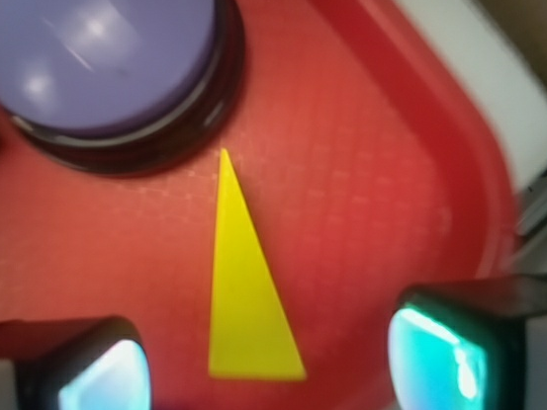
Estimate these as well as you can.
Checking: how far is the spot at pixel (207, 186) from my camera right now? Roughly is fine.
About 11 cm

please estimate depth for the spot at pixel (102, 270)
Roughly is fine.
About 11 cm

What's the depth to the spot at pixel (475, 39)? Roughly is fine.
About 13 cm

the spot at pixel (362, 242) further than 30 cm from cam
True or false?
False

